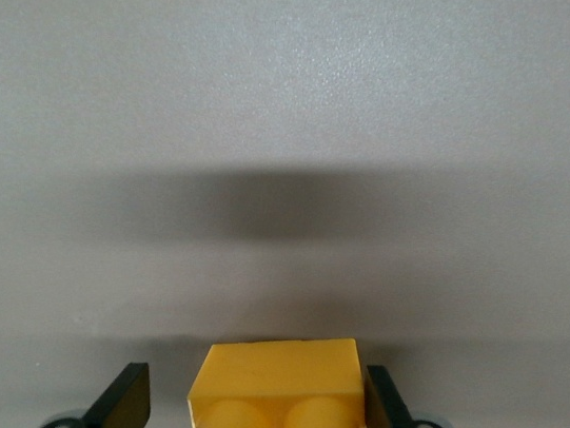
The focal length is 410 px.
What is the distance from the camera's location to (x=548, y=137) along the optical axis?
0.15m

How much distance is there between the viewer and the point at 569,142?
15.1 cm

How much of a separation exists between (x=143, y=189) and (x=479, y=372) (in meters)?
0.16

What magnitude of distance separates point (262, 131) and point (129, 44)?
59 millimetres

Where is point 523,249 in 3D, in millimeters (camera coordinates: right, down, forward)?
(94, 14, 160)

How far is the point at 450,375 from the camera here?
17.2 centimetres

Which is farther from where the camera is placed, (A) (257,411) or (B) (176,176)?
(B) (176,176)

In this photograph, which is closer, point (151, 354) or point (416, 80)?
point (416, 80)

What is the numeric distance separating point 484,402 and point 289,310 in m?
0.09

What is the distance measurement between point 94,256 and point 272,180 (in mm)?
82

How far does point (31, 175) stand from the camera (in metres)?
0.17

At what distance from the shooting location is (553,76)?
0.483 ft

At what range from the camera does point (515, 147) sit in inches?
6.02

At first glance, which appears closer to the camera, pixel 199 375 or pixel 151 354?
pixel 199 375

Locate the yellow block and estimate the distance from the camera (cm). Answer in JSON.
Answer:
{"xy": [277, 400], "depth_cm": 14.0}

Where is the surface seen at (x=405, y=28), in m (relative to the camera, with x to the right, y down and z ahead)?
(0.043, -0.066, 0.147)

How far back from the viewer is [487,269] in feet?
0.53

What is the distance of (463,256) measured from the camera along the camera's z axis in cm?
16.2
